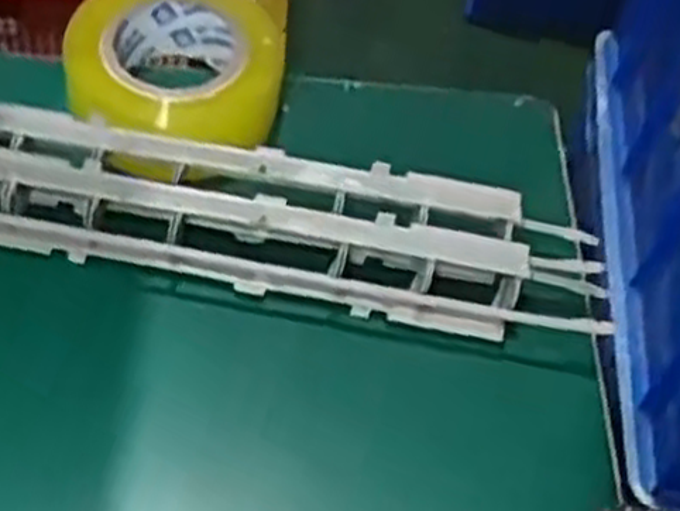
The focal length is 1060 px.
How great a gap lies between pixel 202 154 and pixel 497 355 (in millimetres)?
195

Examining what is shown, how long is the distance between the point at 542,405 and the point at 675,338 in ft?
1.433

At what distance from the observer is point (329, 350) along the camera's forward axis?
0.589 m

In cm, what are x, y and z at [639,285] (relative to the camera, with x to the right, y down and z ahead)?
(26.2, 2.5, 97.7)

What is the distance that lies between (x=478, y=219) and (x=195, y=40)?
0.226 metres

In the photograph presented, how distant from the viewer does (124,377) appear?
22.31 inches

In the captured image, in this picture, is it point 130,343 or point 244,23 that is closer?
point 130,343

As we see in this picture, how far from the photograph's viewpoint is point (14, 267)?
58.3 cm

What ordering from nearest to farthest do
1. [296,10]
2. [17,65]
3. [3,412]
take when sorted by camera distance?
[3,412] → [17,65] → [296,10]

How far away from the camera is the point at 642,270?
967 mm

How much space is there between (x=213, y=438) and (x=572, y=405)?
0.195m

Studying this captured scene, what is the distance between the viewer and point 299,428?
0.576 metres

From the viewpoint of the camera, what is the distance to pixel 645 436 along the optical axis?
0.875 metres

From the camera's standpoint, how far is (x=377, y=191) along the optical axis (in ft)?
1.918

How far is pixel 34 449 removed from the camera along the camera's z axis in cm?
53.7

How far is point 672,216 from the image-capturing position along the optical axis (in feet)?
3.051

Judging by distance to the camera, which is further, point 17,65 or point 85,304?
point 17,65

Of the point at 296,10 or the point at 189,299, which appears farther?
the point at 296,10

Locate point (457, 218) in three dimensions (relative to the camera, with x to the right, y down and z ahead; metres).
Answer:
(0.063, -0.021, 0.584)

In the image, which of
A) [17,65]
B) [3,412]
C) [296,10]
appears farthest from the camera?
[296,10]

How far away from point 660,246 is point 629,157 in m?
0.104

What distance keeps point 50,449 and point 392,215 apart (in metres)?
0.217

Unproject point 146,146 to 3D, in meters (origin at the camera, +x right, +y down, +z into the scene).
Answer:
(-0.108, -0.061, 0.580)
